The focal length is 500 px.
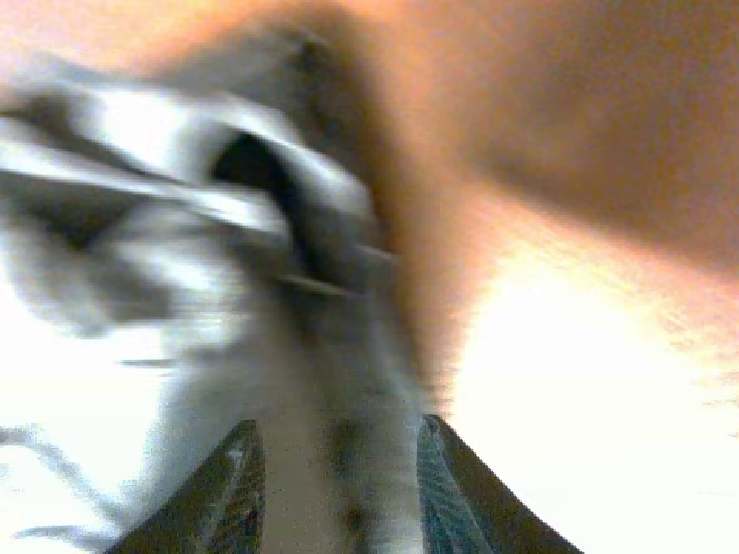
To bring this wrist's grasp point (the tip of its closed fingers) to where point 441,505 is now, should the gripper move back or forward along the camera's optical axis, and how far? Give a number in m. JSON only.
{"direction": "back", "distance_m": 0.017}

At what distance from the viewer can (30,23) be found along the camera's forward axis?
0.834 ft

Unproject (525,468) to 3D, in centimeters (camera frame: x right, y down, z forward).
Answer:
(5.2, 6.4, 16.9)

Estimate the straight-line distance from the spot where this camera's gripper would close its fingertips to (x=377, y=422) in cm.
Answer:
9.7

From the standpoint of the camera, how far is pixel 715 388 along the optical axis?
142 mm

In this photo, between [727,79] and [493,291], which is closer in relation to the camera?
[727,79]

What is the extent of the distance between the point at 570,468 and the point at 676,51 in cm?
12.4

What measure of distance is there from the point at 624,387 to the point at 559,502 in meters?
0.045

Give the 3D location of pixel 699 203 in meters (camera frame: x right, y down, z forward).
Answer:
(0.087, -0.019, 0.137)

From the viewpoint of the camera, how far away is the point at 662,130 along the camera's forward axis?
0.452 ft

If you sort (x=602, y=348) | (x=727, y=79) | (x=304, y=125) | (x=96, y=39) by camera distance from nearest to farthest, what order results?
(x=727, y=79) < (x=602, y=348) < (x=304, y=125) < (x=96, y=39)

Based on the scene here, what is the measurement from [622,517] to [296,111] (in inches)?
6.80

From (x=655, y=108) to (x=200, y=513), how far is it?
145mm

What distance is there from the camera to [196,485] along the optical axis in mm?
67

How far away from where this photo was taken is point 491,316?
167 mm

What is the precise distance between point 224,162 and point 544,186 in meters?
0.120

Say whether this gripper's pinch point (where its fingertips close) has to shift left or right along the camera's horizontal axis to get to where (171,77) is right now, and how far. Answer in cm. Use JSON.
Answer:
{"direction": "left", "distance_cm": 7.8}

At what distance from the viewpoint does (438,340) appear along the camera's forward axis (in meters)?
0.176

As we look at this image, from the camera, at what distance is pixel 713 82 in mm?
132

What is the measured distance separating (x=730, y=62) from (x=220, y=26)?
0.562 ft

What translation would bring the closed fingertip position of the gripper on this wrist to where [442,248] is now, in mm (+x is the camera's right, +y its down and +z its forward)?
(31, -44, 76)

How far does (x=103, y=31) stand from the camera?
0.750 ft

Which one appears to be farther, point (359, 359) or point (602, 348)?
point (359, 359)

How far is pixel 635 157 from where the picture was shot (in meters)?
0.142

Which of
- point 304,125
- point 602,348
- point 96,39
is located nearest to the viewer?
point 602,348

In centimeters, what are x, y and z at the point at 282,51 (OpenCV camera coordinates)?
(-3.3, -8.4, 18.4)
